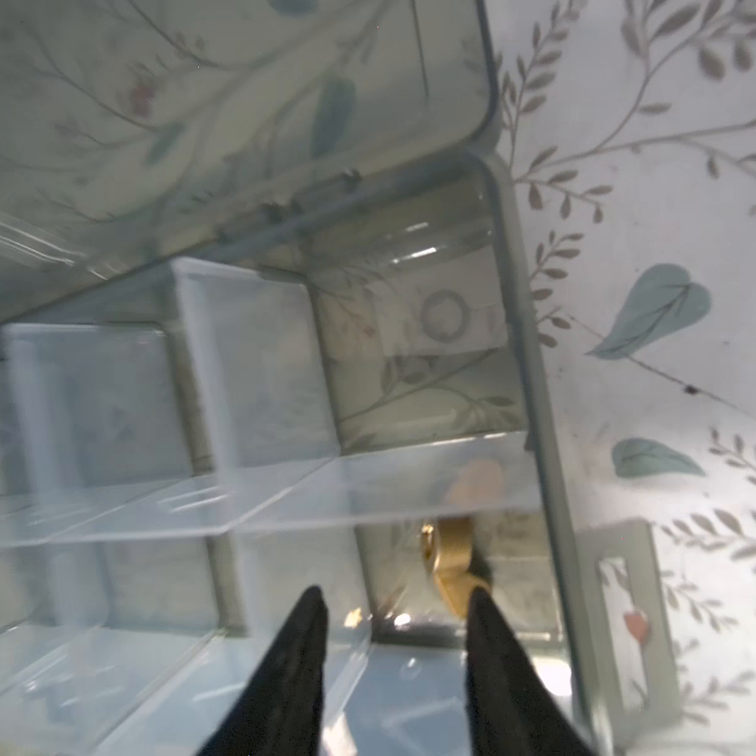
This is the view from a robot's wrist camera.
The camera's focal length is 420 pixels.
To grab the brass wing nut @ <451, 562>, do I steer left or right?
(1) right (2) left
(1) right

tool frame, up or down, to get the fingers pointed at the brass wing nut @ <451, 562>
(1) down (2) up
(1) down

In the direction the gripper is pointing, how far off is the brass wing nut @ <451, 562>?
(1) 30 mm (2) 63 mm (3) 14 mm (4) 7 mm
(1) 30 mm

